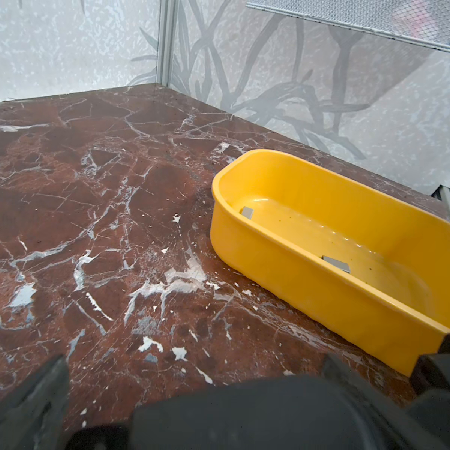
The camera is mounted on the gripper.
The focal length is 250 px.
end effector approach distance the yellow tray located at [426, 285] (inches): 5.7
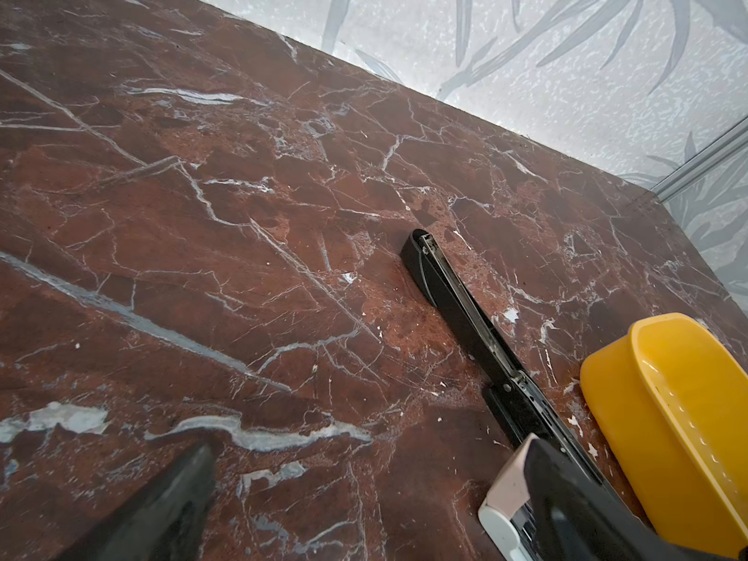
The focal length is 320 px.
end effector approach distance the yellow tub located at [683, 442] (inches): 3.4
